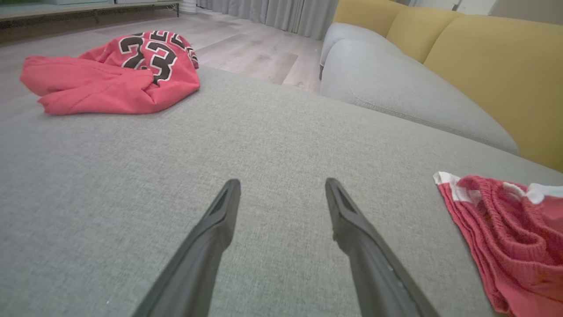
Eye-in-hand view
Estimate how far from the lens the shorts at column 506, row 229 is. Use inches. 7.0 inches
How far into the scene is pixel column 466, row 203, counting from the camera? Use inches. 8.1 inches
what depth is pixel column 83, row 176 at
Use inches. 6.7 inches
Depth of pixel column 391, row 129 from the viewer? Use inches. 13.4 inches
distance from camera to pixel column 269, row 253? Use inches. 6.1 inches
